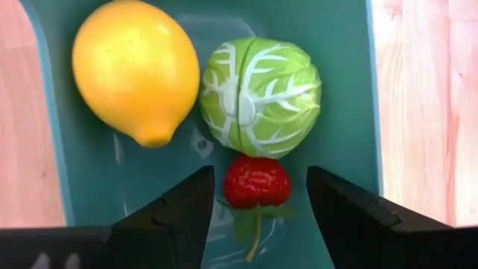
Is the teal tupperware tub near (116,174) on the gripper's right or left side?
Left.
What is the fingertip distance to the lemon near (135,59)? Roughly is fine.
Approx. 3 in.
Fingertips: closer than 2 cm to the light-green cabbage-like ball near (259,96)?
No.
